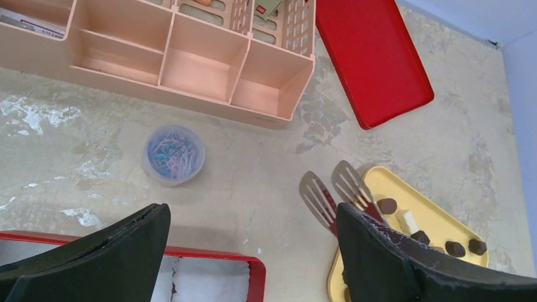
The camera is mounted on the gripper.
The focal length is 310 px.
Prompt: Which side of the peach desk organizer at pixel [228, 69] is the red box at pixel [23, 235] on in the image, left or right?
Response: left

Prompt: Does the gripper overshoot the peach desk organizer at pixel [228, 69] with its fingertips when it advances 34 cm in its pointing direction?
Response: yes

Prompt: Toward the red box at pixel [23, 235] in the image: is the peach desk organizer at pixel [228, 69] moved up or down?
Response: down

